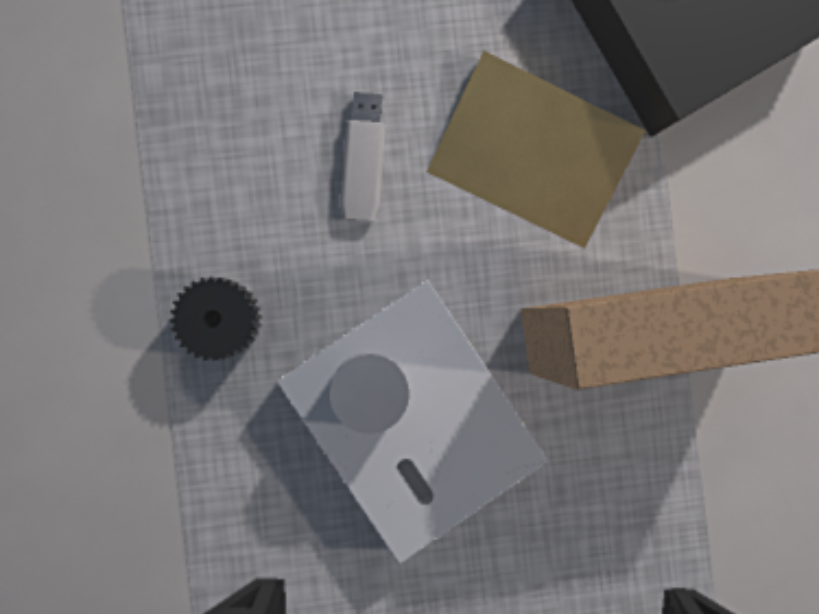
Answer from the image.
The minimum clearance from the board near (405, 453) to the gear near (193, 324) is 18 millimeters.
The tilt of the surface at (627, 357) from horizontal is 0°.
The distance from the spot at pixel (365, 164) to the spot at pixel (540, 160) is 73 millimeters.
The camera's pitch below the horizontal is 86°.
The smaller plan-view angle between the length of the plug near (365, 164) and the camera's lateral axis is 85°.
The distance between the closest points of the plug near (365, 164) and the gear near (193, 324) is 48 millimeters.
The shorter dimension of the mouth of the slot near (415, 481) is 7 millimeters.
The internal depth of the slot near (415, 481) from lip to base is 10 millimeters.
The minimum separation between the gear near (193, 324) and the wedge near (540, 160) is 88 millimeters.
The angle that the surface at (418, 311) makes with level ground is 0°.
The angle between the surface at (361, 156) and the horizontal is 0°.
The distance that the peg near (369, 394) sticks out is 18 millimeters.
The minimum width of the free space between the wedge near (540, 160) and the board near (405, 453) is 42 millimeters.
